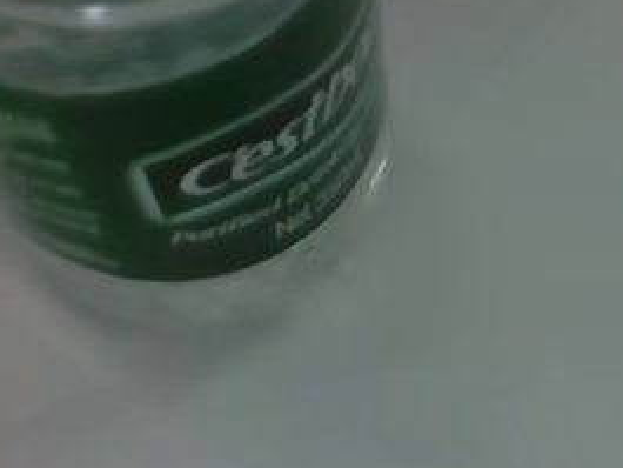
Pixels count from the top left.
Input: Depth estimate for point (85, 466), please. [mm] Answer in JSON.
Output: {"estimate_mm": 220}
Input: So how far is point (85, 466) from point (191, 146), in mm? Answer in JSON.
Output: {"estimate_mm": 72}
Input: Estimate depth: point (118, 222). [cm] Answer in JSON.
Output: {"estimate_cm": 18.4}
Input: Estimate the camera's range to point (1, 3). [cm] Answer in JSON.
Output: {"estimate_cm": 14.5}
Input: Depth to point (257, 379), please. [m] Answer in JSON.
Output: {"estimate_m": 0.223}
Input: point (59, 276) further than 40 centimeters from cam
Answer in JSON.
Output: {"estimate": false}
